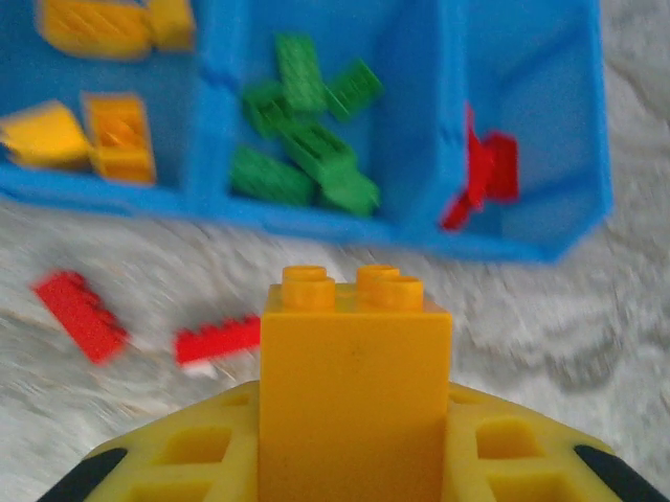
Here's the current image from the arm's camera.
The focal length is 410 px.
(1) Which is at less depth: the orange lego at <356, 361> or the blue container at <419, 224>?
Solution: The orange lego is nearer.
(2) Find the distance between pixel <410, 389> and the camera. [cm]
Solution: It's roughly 6.7 cm from the lens.
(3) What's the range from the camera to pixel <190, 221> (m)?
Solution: Around 0.317 m.
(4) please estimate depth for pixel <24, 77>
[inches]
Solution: Roughly 11.3 in.
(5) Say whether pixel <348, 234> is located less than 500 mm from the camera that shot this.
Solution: Yes.
